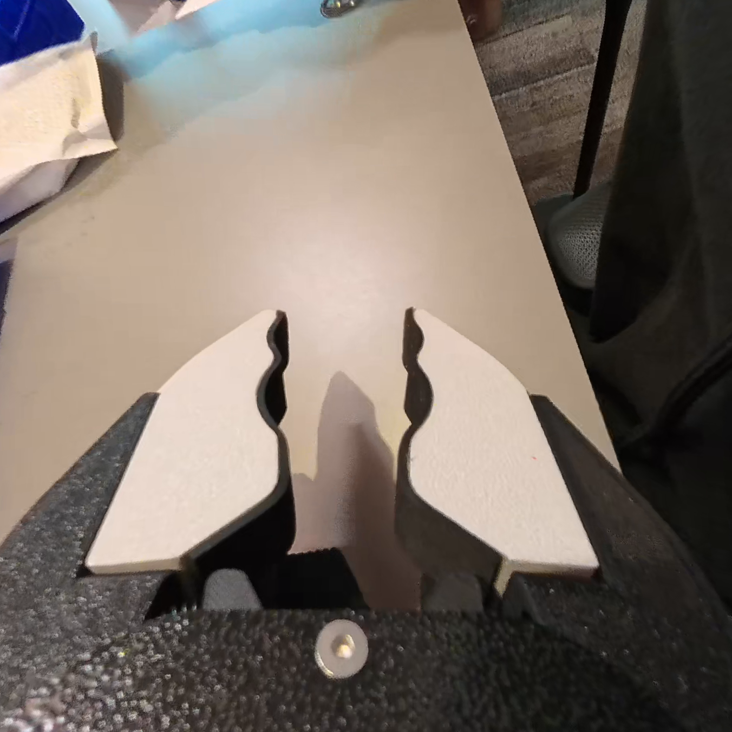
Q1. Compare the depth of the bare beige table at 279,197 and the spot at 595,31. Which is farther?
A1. the spot at 595,31

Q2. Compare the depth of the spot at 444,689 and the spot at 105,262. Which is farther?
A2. the spot at 105,262

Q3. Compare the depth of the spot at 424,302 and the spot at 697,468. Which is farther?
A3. the spot at 424,302

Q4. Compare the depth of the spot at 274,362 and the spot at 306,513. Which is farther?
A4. the spot at 306,513

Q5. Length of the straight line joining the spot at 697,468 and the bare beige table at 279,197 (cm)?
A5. 20.6 centimeters

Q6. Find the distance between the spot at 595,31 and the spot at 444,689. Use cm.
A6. 175.4 centimeters

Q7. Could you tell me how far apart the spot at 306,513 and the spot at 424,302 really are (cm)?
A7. 9.3 centimeters

